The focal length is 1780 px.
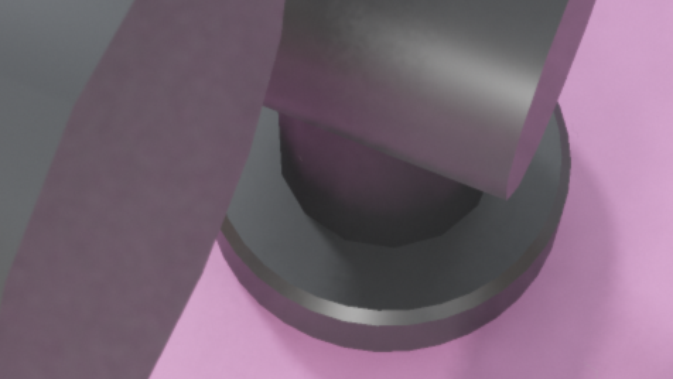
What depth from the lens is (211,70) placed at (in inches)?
10.77

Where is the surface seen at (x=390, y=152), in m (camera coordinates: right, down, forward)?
(0.017, -0.011, 0.542)

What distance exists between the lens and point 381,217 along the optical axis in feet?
2.019

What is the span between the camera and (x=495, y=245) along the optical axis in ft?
2.093

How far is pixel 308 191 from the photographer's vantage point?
623 millimetres

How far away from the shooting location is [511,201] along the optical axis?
2.117 ft

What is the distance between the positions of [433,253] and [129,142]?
396 millimetres

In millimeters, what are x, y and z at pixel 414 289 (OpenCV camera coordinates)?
(28, 35, 631)

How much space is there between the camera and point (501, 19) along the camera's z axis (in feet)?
1.612

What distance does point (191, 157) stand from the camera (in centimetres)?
28.2

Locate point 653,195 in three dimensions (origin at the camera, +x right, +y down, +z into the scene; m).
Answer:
(0.122, 0.002, 0.685)

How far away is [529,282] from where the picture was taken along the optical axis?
25.95 inches

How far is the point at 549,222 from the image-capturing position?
0.643 meters
